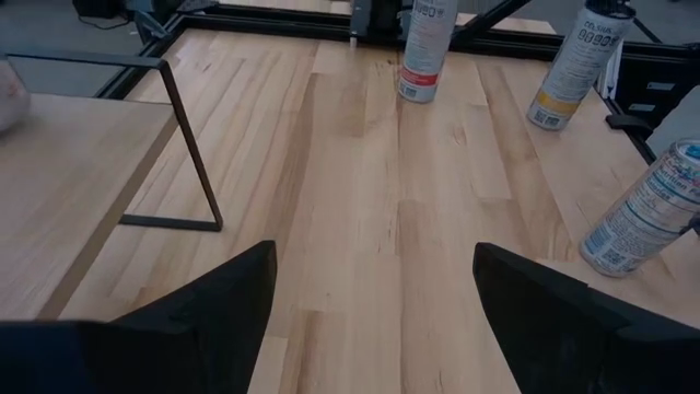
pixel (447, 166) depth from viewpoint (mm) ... 442
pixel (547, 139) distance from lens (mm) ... 493
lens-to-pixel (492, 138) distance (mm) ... 486
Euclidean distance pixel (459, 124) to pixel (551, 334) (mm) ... 464
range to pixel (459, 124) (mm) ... 503
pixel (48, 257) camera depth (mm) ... 166
